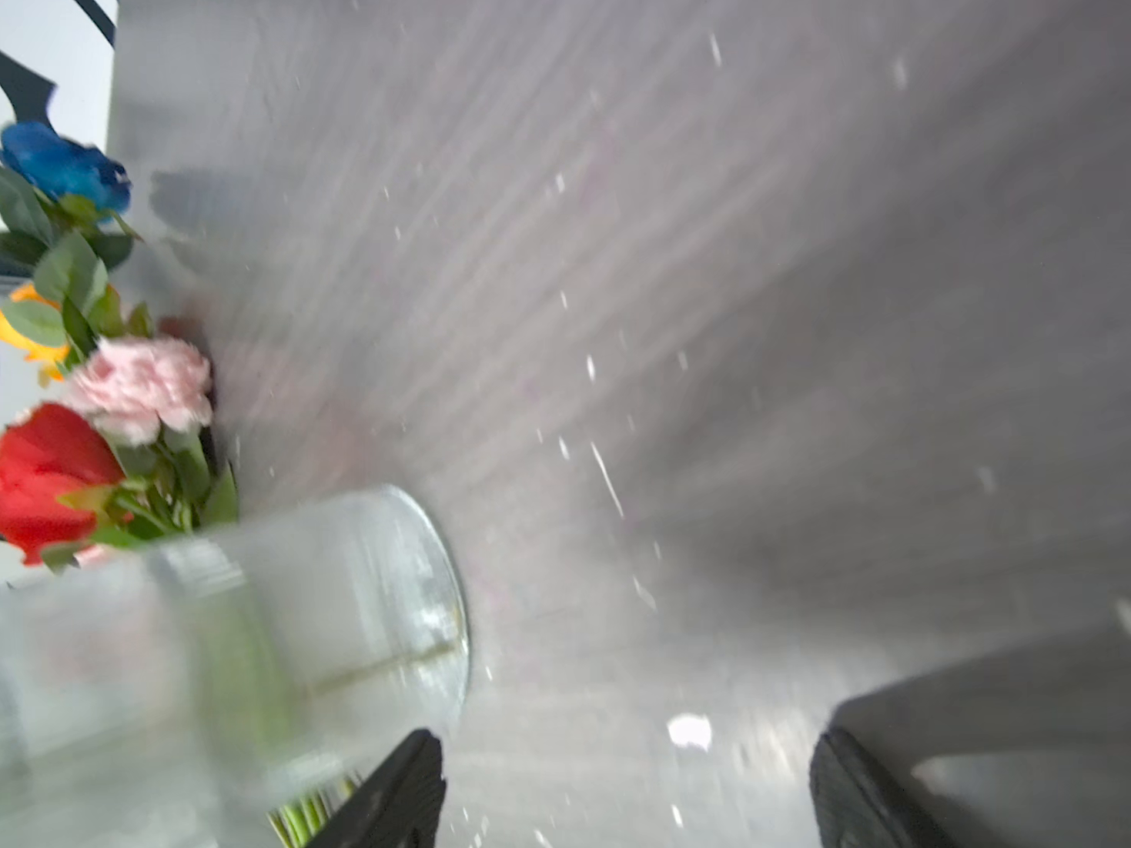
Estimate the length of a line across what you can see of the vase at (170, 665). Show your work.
Real size ≈ 7.4 cm
Endpoints: (140, 551), (218, 840)
Size in pixels = √((218 − 140)² + (840 − 551)²) = 299 px
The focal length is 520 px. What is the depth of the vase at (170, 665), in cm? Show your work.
Depth = focal length × real size / size in pixels = 520 × 7.4 / 299 = 12.9 cm
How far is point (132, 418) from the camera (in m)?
0.299
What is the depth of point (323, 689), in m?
0.146
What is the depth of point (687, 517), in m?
0.110
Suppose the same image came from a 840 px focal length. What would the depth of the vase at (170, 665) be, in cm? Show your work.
Depth = focal length × real size / size in pixels = 840 × 7.4 / 299 = 20.8 cm
